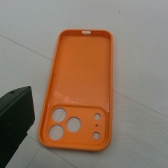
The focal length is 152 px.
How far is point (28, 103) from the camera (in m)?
0.087
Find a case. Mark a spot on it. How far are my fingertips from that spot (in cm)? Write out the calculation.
Where the fingertips would meet: at (106, 95), depth ≈ 11.2 cm
Case: at (81, 87), depth ≈ 18.7 cm
Ahead = object depth - fingertip depth = 18.7 - 11.2 = 7.5 cm
Right of the fingertips ≈ -2.4 cm
Down from the fingertips ≈ -0.5 cm
Total distance = √(ahead² + right² + down²) = √(7.5² + (-2.4)² + (-0.5)²) = 7.9 cm
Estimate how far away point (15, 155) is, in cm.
16.0
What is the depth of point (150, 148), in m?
0.157
